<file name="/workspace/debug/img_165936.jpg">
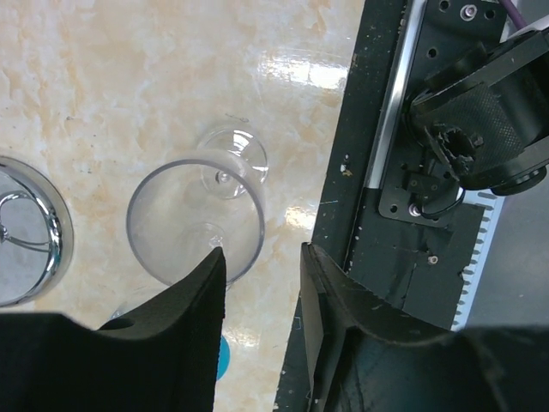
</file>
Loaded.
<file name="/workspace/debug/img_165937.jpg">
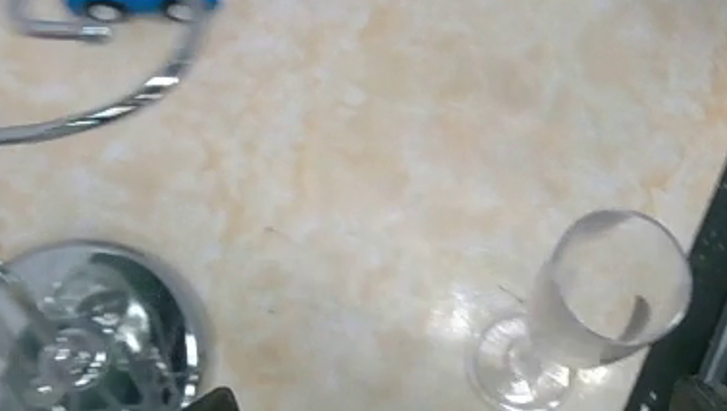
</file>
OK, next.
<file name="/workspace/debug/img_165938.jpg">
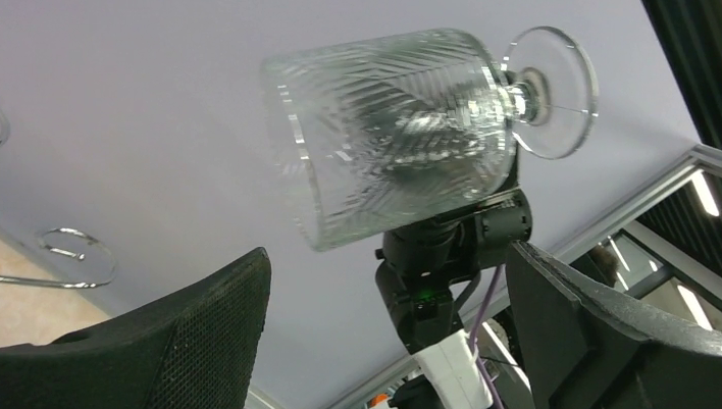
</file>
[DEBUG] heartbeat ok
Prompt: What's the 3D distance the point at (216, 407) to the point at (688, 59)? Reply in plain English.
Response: Roughly 123.6 inches in a straight line.

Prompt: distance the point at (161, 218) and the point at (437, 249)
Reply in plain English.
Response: I get 21.2 inches.

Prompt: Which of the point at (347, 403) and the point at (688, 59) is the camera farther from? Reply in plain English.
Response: That would be the point at (688, 59).

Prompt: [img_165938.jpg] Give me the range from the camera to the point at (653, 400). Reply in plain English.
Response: 2.5 inches, roughly.

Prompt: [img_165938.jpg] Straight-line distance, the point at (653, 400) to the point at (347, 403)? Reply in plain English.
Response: I get 36.2 inches.

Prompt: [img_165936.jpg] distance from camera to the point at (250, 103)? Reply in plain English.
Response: That's 13.4 inches.

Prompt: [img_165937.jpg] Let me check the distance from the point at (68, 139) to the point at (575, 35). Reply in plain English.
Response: 13.4 inches or so.

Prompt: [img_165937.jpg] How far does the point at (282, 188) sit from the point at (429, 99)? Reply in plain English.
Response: Around 4.5 inches, point to point.

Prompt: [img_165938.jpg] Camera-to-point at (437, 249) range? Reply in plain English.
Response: Maybe 13.5 inches.

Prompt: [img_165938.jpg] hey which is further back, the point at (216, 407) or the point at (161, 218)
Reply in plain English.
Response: My answer is the point at (161, 218).

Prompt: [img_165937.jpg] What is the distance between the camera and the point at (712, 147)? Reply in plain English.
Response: It's about 21.7 inches away.

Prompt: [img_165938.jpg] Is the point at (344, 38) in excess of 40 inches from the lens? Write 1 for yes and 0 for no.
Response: 0

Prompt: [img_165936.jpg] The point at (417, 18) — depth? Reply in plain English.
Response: Close to 12.7 inches.

